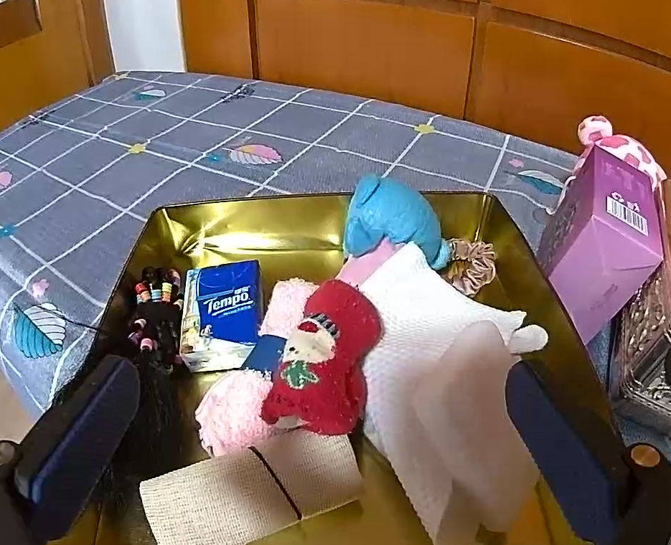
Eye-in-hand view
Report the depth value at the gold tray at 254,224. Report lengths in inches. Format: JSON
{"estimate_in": 13.8}
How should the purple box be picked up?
Grip it gently by its opposite sides so the cardboard doesn't get crushed.
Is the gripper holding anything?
No, its jaws are open and don't seem to be gripping anything.
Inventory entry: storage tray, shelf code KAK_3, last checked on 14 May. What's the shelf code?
KAK_3
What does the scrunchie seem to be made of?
Shiny, satin-like fabric
